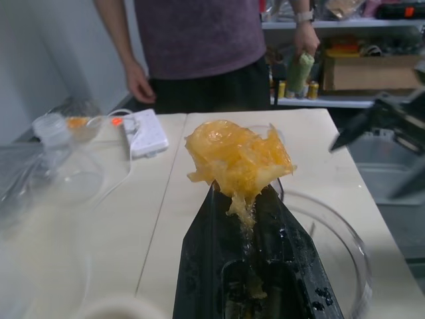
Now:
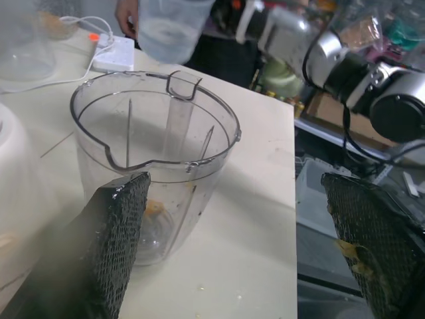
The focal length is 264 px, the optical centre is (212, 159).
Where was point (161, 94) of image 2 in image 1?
hidden
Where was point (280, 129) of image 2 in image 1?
[328, 141]
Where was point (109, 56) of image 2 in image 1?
[141, 139]
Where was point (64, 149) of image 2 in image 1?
[156, 261]
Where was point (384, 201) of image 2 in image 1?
on the gripper
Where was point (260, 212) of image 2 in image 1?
[361, 251]
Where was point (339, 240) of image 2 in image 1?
on the gripper
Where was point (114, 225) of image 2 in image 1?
on the gripper
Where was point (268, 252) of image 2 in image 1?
[394, 295]
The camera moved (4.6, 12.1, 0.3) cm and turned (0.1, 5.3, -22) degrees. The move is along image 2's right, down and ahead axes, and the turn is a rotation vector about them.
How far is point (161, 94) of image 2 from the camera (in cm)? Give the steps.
In image 1: hidden, so can't triangulate
Depth ≈ 26.2 cm
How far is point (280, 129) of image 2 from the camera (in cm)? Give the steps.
In image 1: (328, 141)
Lens distortion: small
Without the rotation = (328, 141) rotated by (-0.1, -5.3, 22) degrees = (299, 181)
Parallax in y = 181 - 129 = 52 px
Pixels from centre = 181 - 159 = 22 px
Depth = (focal length · move down - pixels from centre · move ahead) / parallax = (264 · 12.1 - 22 · 0.3) / 52 = (3194.4 - 6.6) / 52 = 3187.8 / 52 = 61.3 cm
